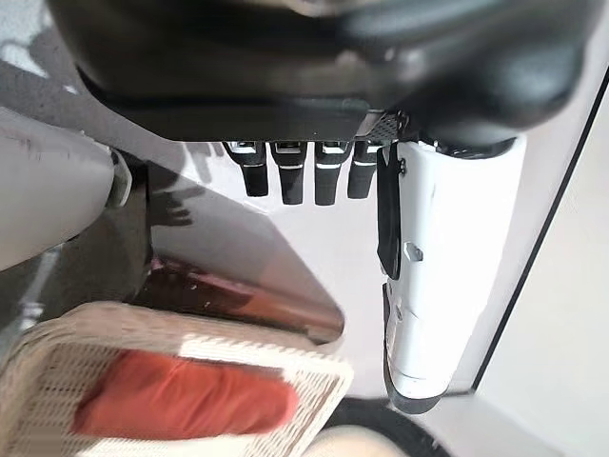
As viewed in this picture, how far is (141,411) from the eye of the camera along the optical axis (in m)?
0.27

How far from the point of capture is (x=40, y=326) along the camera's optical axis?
208 mm

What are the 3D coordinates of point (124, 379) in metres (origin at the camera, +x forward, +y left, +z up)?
(0.268, 0.163, -0.136)

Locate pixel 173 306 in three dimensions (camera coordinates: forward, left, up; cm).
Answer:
(31.5, 14.1, -8.5)

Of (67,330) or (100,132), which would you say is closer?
(67,330)

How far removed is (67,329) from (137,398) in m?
0.10

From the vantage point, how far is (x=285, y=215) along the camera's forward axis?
0.88 metres

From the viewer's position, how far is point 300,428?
427 mm

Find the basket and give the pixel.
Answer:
[190,336]

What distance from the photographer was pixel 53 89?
1.670 ft

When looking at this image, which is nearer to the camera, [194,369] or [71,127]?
[194,369]

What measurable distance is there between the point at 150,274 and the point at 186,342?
75mm

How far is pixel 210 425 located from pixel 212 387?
35 millimetres

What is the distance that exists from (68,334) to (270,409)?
26.2cm

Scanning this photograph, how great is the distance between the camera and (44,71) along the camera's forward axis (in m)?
0.50

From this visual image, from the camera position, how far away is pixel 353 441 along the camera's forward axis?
0.58 m

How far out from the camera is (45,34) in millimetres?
483
